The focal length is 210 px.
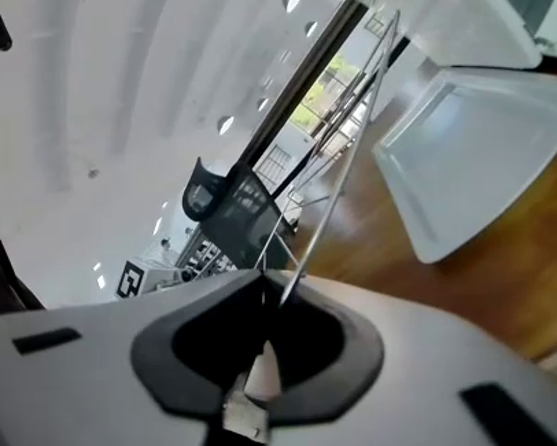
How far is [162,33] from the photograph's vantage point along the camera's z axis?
210.3 cm

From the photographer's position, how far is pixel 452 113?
0.760ft

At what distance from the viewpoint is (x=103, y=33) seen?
138.9 centimetres

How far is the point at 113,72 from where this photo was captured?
1.978 metres

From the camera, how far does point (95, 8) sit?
3.372 ft

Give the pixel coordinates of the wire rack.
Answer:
[343, 180]

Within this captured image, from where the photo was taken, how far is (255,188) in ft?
2.333

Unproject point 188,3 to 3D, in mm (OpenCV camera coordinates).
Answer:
(-1446, -3454, 1943)

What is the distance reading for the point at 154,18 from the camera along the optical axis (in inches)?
70.02

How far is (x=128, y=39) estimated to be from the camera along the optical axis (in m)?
1.752

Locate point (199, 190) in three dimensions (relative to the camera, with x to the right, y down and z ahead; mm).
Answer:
(-326, -127, 812)
